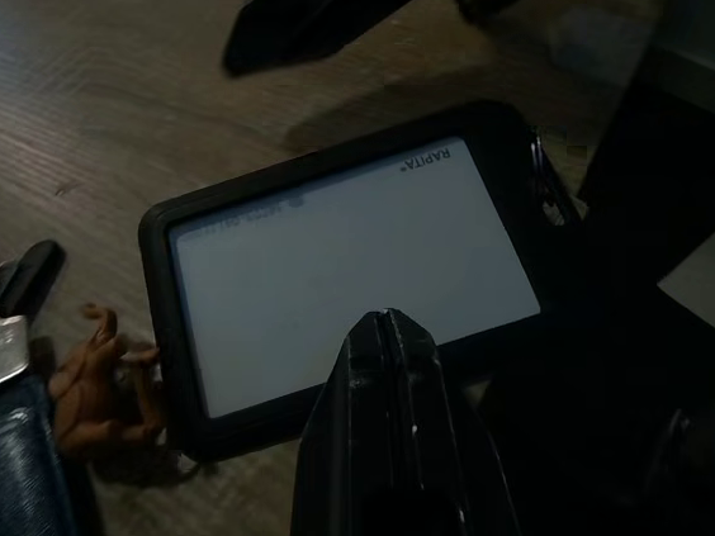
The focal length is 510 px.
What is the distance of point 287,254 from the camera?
0.131 metres

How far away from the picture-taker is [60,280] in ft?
0.492

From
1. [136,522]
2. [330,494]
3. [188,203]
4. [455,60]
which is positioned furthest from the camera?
[455,60]

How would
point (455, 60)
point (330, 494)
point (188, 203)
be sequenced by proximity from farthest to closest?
point (455, 60) > point (188, 203) > point (330, 494)

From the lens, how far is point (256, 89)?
0.614 ft

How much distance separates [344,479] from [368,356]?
0.024m

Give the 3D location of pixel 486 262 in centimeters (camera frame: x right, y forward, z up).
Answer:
(3.2, 12.4, 0.1)

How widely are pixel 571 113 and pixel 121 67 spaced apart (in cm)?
17.7

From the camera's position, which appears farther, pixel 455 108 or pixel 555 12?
pixel 555 12

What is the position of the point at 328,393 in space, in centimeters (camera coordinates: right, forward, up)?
(-0.5, 8.3, -2.1)

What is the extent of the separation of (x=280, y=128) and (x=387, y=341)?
0.108m

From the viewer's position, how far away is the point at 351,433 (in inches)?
2.74

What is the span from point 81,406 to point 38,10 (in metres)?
0.228

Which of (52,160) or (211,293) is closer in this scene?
(211,293)

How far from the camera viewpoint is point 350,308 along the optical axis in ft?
0.396

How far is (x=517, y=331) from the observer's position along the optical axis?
4.60 inches

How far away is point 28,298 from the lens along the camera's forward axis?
0.479 feet

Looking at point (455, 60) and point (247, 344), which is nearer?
point (247, 344)

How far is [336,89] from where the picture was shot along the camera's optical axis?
0.182m

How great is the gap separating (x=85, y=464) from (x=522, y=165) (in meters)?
0.134

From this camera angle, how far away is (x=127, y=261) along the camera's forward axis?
150 mm

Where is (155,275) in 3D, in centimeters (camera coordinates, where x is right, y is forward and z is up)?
(-5.5, 13.5, -0.2)

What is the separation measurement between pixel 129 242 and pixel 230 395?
0.066m
